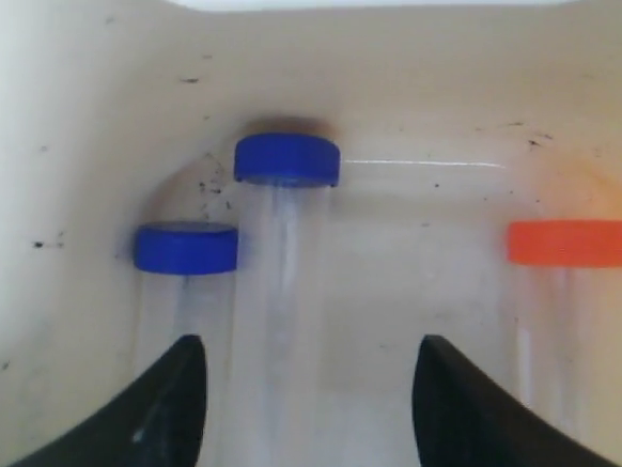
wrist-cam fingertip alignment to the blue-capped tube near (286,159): left: 0.3 in, up: 1.5 in
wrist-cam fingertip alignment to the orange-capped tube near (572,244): right: 3.1 in, up: 0.5 in
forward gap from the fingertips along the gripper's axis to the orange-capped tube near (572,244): 1.8 in
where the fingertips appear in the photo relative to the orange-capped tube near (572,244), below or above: below
